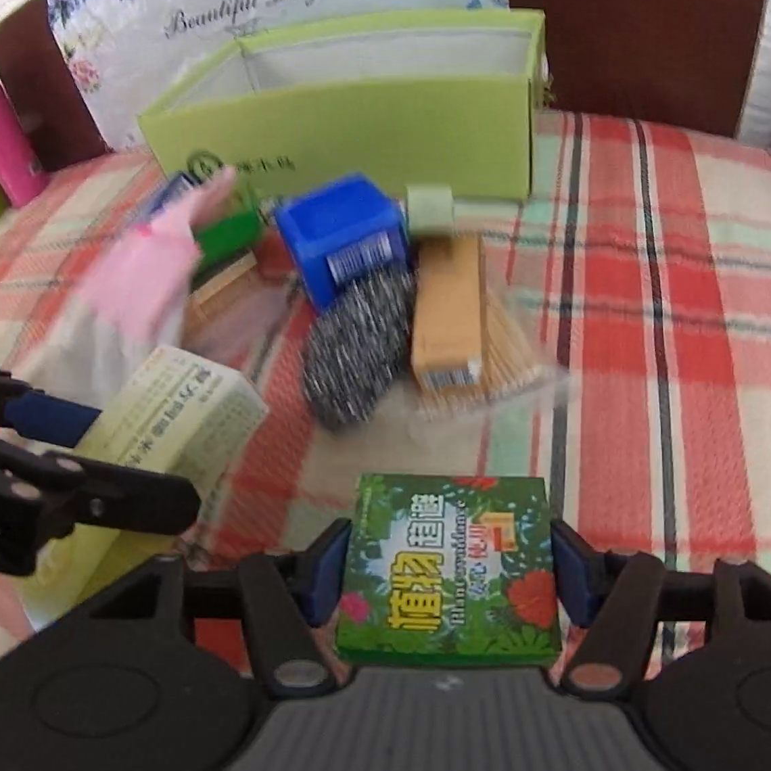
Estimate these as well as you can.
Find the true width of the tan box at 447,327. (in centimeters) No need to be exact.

It's about 3 centimeters across.

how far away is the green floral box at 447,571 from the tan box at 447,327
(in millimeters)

It's about 123 millimeters.

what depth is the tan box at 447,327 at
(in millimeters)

Somewhere near 217 millimeters.

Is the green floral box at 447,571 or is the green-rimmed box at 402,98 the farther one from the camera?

The green-rimmed box is farther.

